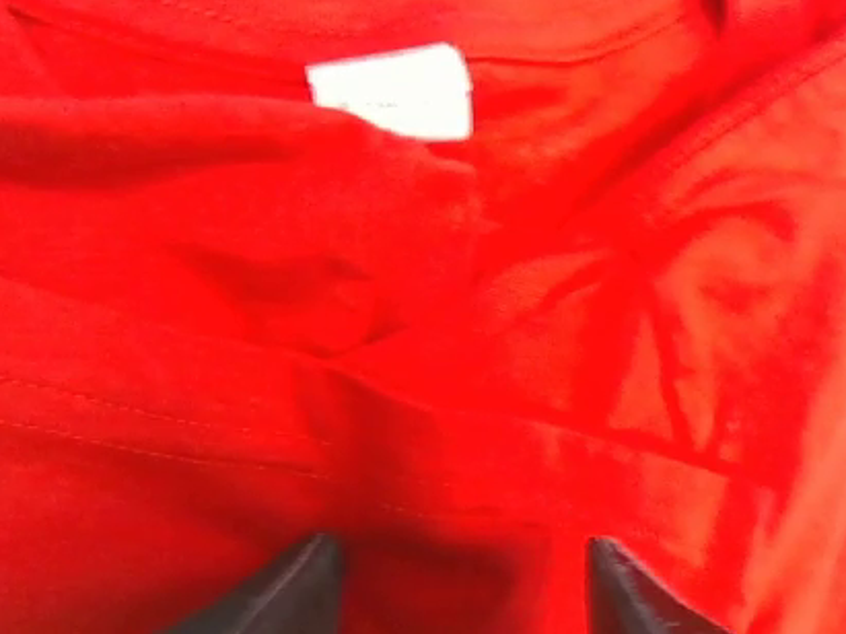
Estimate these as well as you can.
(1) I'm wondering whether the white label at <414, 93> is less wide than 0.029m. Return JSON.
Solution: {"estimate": true}
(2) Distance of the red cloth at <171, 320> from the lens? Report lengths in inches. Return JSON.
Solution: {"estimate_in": 5.2}
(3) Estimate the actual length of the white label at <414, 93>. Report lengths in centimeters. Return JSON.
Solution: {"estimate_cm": 2.7}
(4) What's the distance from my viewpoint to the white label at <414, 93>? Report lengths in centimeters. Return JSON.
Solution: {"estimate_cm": 14.2}
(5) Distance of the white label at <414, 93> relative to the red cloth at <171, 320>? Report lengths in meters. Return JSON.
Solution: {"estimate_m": 0.058}
